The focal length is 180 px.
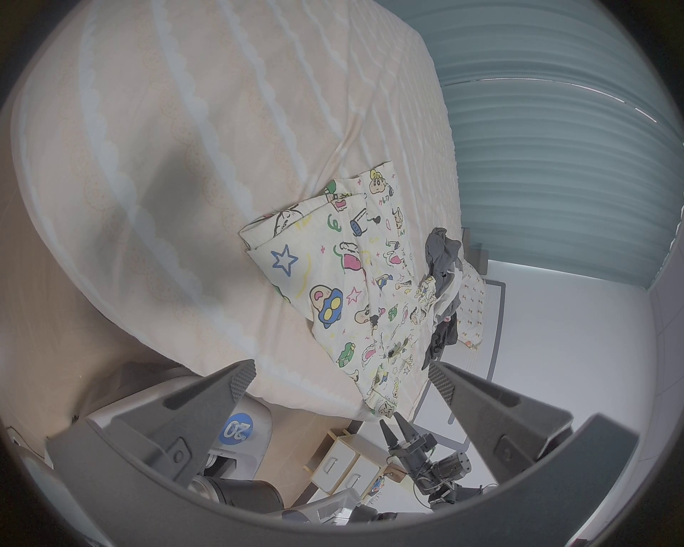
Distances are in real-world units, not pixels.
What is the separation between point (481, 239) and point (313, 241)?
6.938 ft

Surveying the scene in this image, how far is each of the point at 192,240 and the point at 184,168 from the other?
56 millimetres

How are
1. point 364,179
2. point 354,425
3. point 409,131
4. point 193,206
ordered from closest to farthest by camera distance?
point 193,206 → point 364,179 → point 409,131 → point 354,425

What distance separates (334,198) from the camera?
200 mm

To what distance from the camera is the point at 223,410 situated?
0.197 ft

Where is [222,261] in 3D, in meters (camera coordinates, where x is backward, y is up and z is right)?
(-0.138, 0.010, -0.099)

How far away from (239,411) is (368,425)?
1.295 m

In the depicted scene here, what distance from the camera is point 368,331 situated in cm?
30.2

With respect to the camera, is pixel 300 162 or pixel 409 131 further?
pixel 409 131

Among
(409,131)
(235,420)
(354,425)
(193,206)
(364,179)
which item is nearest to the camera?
(193,206)

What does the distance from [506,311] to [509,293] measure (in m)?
0.202

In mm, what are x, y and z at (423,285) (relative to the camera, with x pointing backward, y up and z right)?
(-546, -37, 254)

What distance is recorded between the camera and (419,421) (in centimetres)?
102.0

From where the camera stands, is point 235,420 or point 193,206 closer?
point 193,206

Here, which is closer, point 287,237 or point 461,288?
point 287,237

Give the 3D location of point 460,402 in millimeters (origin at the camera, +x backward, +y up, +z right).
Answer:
(-62, -56, 52)

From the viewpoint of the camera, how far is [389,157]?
32.0cm

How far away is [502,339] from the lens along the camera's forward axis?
3.732ft

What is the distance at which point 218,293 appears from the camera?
0.139 metres

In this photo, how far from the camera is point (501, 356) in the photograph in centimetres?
107.0

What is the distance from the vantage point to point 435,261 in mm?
588

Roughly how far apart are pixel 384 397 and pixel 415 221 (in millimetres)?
459

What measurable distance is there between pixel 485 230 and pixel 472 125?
3.333 ft
